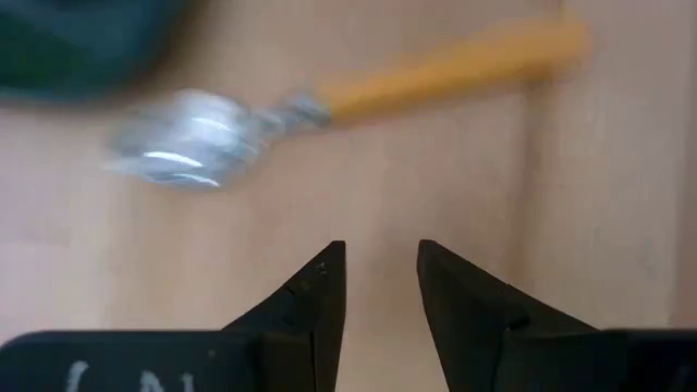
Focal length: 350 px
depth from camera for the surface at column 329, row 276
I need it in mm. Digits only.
80
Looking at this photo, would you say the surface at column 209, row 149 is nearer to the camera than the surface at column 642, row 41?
No
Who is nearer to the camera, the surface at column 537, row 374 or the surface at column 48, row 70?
surface at column 537, row 374
